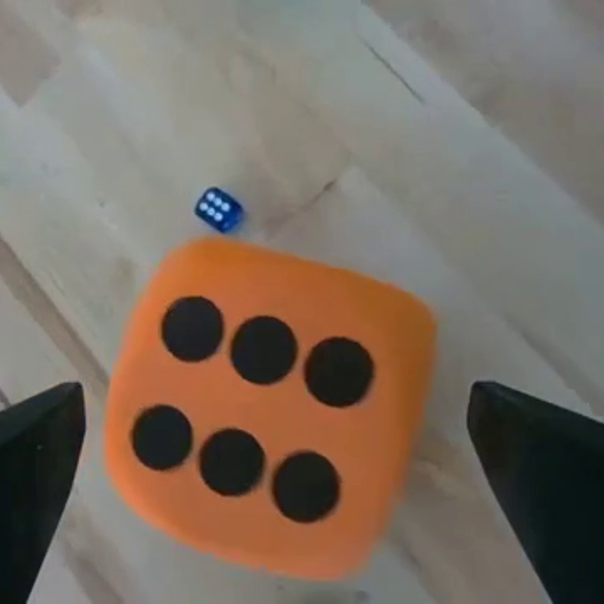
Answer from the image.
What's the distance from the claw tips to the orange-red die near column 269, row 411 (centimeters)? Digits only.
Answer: 2.4
